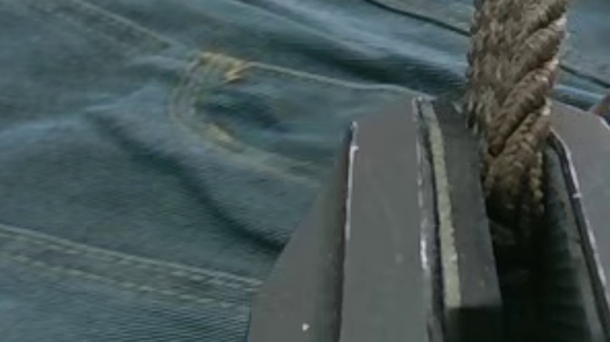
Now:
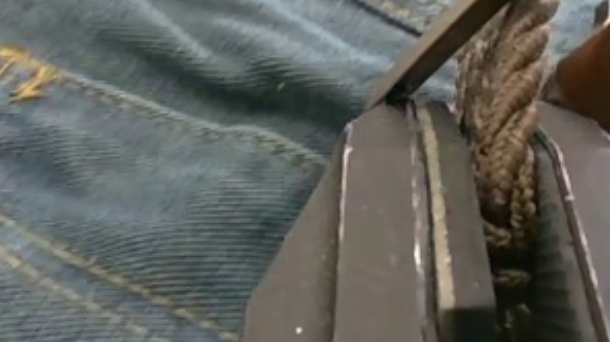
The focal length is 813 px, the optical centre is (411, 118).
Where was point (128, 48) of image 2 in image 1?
[293, 48]
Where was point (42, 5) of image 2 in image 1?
[227, 26]
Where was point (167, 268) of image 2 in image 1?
hidden
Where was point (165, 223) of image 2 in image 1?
hidden
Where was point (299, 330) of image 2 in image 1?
on the gripper
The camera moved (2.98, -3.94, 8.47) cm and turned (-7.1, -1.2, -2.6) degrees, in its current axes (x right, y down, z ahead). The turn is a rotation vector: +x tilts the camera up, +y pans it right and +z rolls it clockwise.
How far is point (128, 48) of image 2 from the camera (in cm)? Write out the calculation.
Match in image 1: (293, 48)
Lens distortion: small
Corrected for the turn = (293, 48) rotated by (7.1, 1.2, 2.6) degrees = (314, -60)
Disparity in x = 314 − 128 = 186 px
Pixels from centre = 314 − 411 = -97 px
Depth = (focal length × move right − pixels from centre × move ahead) / disparity = (813 × 2.98 − (-97) × 8.47) / 186 = (2422.74 − (-821.59)) / 186 = 3244.33 / 186 = 17.4 cm
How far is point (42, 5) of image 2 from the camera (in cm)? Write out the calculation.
Match in image 1: (227, 26)
Lens distortion: small
Corrected for the turn = (227, 26) rotated by (7.1, 1.2, 2.6) degrees = (248, -85)
Disparity in x = 248 − 42 = 206 px
Pixels from centre = 248 − 411 = -163 px
Depth = (focal length × move right − pixels from centre × move ahead) / disparity = (813 × 2.98 − (-163) × 8.47) / 206 = (2422.74 − (-1380.61)) / 206 = 3803.35 / 206 = 18.5 cm
